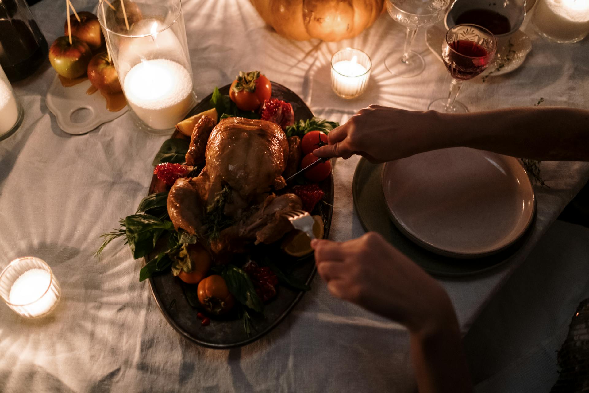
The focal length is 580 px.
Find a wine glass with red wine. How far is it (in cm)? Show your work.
Position in the image: (464, 62)
Edge pixels: (444, 111), (477, 25)
Size in the image = √((477 - 444)² + (111 - 25)²) = 92 px
Physical size ≈ 13.8 cm
Depth = focal length · physical size / size in the image = 580 · 13.8 / 92 = 87.0 cm
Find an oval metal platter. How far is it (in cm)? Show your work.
Position in the image: (277, 308)
Edge pixels: (206, 346), (308, 108)
Size in the image = √((308 - 206)² + (346 - 108)²) = 259 px
Physical size ≈ 34.3 cm
Depth = focal length · physical size / size in the image = 580 · 34.3 / 259 = 76.8 cm
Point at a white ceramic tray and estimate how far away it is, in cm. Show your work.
Position in the image: (76, 102)
Edge pixels: (46, 95), (113, 119)
Size in the image = √((113 - 46)² + (119 - 95)²) = 71 px
Physical size ≈ 11.9 cm
Depth = focal length · physical size / size in the image = 580 · 11.9 / 71 = 97.2 cm
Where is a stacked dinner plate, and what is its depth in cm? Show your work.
Position in the image: (449, 204)
Edge pixels: (354, 196), (534, 211)
Size in the image = √((534 - 354)² + (211 - 196)²) = 181 px
Physical size ≈ 25.9 cm
Depth = focal length · physical size / size in the image = 580 · 25.9 / 181 = 83.0 cm
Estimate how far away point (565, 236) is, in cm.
100.9
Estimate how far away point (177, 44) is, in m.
0.92
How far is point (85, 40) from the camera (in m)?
0.99
